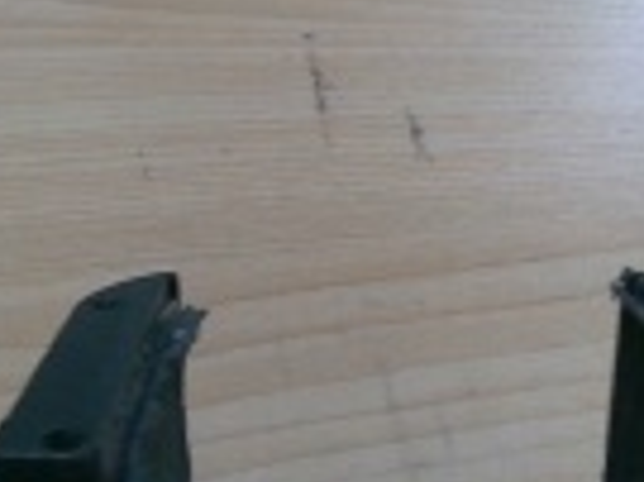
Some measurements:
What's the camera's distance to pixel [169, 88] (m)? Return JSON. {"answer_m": 0.249}
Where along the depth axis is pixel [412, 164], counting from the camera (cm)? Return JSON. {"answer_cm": 23.8}
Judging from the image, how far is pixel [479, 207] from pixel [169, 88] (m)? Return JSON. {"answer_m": 0.079}
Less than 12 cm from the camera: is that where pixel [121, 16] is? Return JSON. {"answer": false}
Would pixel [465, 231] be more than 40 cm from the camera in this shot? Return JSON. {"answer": false}
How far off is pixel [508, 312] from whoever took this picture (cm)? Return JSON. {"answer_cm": 21.2}
